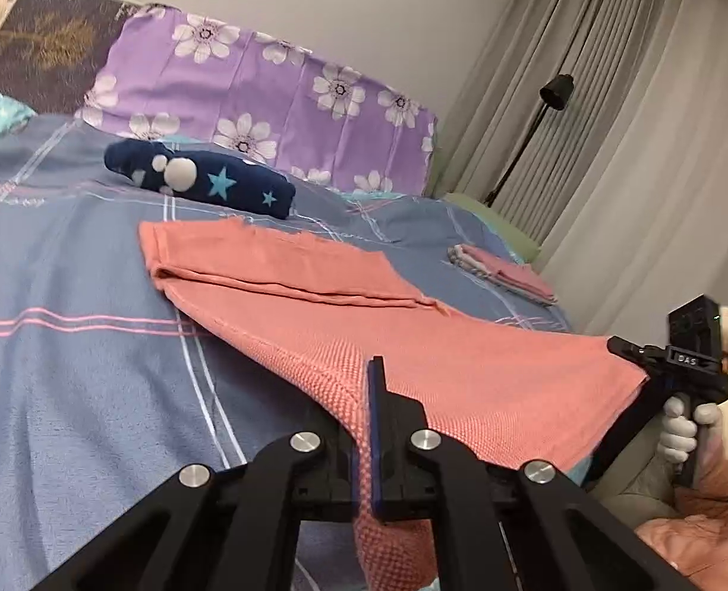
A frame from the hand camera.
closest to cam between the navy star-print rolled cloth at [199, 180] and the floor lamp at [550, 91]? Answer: navy star-print rolled cloth
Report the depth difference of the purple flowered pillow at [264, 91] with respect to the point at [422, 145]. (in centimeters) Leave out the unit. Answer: -46.7
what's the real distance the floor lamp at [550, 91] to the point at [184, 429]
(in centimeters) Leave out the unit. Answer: 158.8
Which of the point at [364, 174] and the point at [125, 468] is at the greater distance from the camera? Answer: point at [364, 174]
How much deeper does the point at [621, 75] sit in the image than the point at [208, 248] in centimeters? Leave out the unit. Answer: 68.1
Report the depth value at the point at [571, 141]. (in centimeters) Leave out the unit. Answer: 128.8
